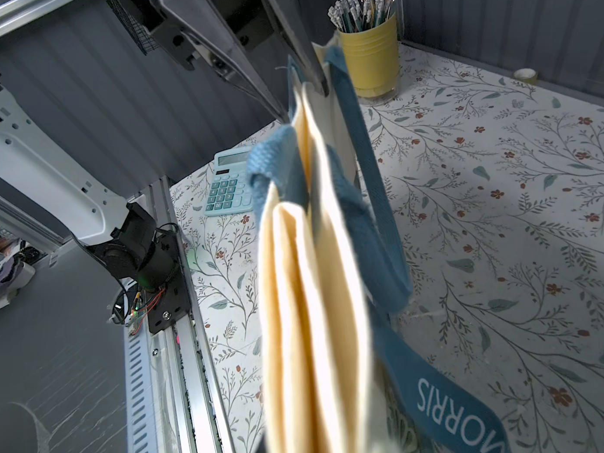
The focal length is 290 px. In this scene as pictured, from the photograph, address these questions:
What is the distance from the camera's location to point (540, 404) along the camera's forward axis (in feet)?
0.919

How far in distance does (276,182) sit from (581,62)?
2.205ft

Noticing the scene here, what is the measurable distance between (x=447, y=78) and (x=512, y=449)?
0.601 metres

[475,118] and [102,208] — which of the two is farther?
[475,118]

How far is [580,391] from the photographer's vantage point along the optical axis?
0.274m

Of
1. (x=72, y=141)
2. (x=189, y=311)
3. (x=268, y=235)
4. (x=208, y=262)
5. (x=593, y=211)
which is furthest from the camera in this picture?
(x=72, y=141)

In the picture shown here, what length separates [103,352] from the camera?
50.5cm

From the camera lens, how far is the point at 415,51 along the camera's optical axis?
0.697 m

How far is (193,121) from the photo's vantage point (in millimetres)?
720

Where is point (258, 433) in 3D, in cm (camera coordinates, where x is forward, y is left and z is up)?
(35.8, 5.0, -22.4)

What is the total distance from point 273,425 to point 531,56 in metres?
0.746

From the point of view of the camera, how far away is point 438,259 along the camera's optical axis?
0.392 meters

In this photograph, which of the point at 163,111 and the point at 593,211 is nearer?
the point at 593,211

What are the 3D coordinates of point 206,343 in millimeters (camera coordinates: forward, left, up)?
(452, 140, -160)

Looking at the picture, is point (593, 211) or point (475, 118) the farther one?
point (475, 118)

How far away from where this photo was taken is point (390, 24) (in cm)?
51.1

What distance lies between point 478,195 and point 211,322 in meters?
0.444

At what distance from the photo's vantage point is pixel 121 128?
0.665m

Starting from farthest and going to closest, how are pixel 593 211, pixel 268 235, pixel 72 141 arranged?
pixel 72 141 → pixel 593 211 → pixel 268 235

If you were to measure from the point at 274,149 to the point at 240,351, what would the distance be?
0.391 m

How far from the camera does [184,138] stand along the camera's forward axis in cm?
73.4

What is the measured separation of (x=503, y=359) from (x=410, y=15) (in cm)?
77.7

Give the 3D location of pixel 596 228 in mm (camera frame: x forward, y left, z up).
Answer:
(343, -364, -2)
